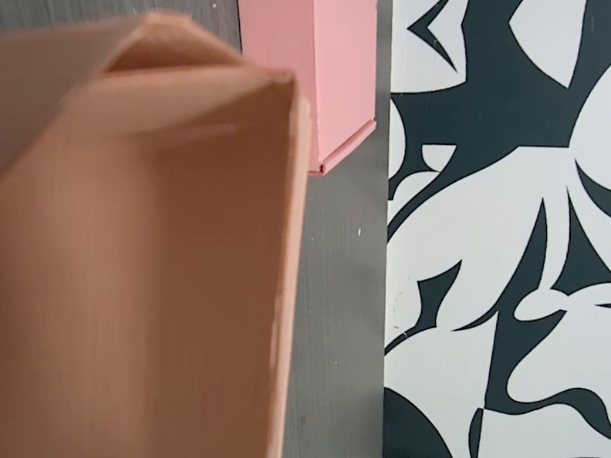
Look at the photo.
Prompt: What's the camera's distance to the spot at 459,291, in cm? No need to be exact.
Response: 65 centimetres

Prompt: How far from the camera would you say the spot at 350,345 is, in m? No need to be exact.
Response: 0.51 metres

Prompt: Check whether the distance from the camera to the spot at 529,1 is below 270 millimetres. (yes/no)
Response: no

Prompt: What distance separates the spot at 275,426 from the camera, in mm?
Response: 83 millimetres

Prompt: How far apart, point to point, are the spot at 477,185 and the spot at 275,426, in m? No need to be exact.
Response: 0.56 metres

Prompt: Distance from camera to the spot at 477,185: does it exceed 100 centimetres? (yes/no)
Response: no

